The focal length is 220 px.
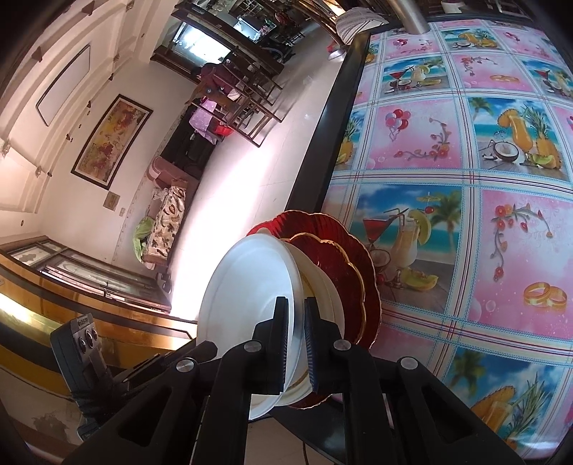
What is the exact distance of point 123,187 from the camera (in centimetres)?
322.8

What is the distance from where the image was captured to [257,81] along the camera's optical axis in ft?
8.256

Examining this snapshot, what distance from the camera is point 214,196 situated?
8.853 feet

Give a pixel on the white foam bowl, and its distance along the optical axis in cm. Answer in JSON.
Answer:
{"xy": [247, 300], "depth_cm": 21.4}

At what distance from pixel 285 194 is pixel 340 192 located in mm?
1435

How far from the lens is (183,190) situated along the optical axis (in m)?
3.245

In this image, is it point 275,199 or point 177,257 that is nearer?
point 275,199

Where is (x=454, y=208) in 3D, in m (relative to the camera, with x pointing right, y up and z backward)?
(0.156, 0.036, -0.169)

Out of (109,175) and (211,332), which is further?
(109,175)

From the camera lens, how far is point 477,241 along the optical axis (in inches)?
5.71

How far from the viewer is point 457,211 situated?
0.166 metres

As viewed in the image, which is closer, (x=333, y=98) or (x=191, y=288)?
(x=333, y=98)

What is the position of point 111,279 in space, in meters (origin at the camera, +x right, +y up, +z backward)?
(-2.762, -0.501, -2.493)

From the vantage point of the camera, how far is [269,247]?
17.6cm

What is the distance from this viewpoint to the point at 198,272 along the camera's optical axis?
2.303m

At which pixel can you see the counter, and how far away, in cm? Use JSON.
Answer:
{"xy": [466, 229], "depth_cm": 15.6}

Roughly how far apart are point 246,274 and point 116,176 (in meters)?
4.606

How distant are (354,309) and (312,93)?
254.6cm

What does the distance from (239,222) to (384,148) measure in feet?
6.114
